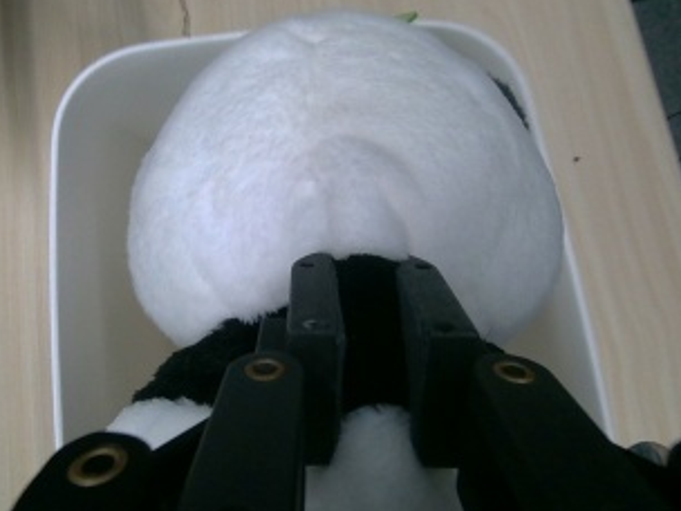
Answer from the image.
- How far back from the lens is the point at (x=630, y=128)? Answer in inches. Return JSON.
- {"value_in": 14.6}
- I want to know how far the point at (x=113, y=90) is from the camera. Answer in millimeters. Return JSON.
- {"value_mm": 187}
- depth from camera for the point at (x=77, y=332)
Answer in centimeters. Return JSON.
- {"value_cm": 16.6}
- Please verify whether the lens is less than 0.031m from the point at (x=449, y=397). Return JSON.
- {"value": false}
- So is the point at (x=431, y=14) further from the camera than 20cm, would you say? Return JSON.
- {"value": true}
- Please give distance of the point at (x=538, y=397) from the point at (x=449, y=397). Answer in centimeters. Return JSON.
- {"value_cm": 1.5}
